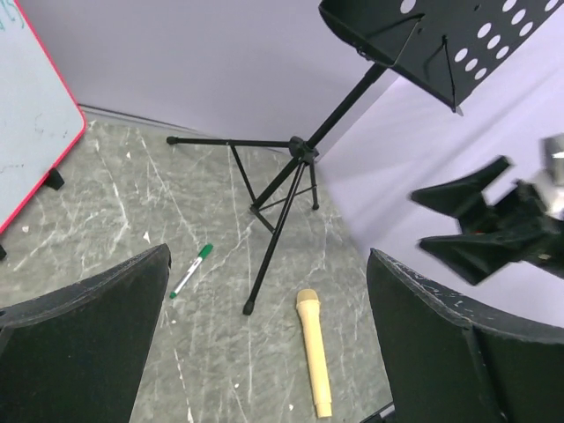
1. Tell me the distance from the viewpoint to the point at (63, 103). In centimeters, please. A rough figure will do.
60 cm, roughly.
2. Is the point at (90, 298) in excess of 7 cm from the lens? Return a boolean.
True
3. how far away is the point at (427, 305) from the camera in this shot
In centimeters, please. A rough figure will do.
Around 9 cm.
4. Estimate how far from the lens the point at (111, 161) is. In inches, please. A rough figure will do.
26 in.
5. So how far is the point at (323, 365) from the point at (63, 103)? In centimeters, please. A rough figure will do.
It's about 66 cm.
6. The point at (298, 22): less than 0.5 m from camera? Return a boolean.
False
